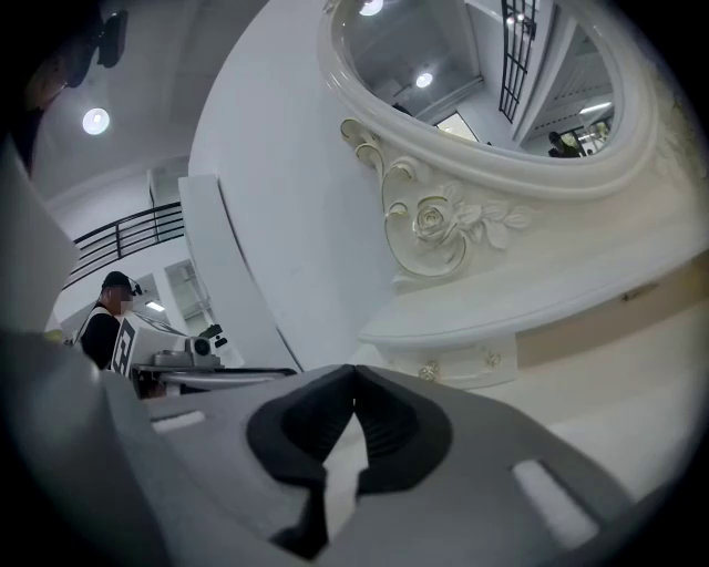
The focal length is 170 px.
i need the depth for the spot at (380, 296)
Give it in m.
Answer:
0.377 m.
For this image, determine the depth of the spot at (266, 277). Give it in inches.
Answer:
29.3 in.
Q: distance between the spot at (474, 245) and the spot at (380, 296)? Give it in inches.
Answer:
8.8 in.
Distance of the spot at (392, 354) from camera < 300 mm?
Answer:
Yes.
